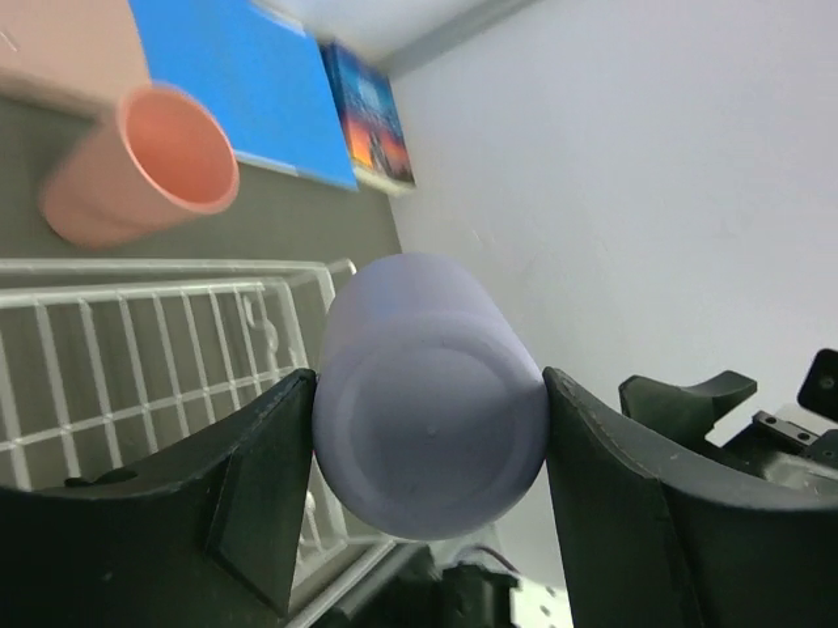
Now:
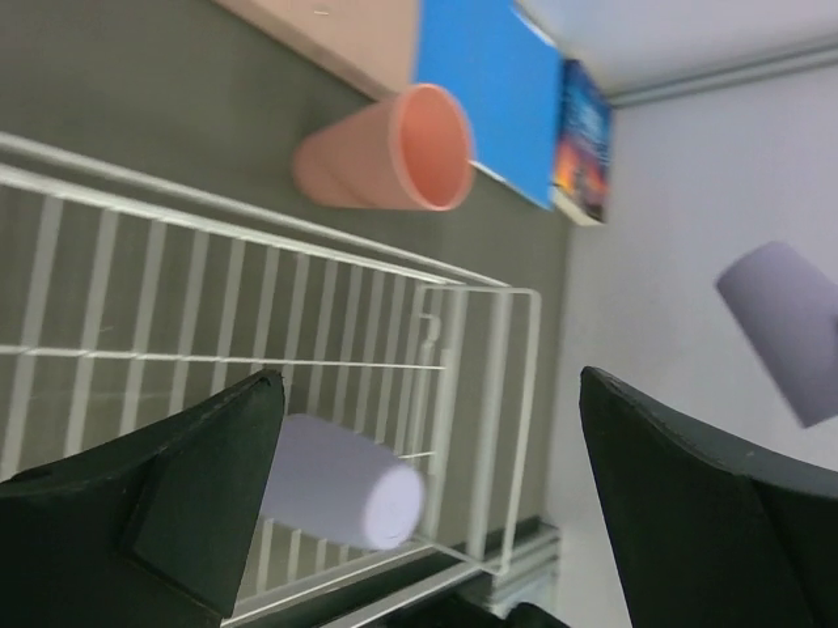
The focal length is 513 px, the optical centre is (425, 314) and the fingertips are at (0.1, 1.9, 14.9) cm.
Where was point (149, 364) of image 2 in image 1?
out of view
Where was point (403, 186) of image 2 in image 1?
[167, 197]
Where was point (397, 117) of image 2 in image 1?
[123, 127]
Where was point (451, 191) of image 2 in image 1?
[221, 187]
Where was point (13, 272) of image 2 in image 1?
out of view
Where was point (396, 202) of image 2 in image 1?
[168, 217]
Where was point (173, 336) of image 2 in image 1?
out of view
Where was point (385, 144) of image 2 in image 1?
[129, 161]
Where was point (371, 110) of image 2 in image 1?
[101, 131]
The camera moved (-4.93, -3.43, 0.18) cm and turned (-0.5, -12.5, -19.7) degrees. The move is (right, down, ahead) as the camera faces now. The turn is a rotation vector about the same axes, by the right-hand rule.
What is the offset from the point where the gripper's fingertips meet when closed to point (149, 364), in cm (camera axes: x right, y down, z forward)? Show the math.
Same point in image 1: out of view, so can't triangulate
Depth ≈ 33.9 cm
Right of the camera ≈ -18.4 cm
Down from the camera ≈ 3.3 cm
From the fingertips = (right, down, depth) − fingertips = (-18.4, 3.3, 33.9) − (0.1, 1.9, 14.9) = (-18.5, 1.4, 19.0) cm
Between the fingers? no
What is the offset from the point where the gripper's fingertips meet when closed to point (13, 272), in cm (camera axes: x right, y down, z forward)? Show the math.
Same point in image 1: out of view, so can't triangulate
Depth ≈ 28.0 cm
Right of the camera ≈ -22.8 cm
Down from the camera ≈ -2.3 cm
From the fingertips = (right, down, depth) − fingertips = (-22.8, -2.3, 28.0) − (0.1, 1.9, 14.9) = (-22.9, -4.2, 13.1) cm
Between the fingers? no
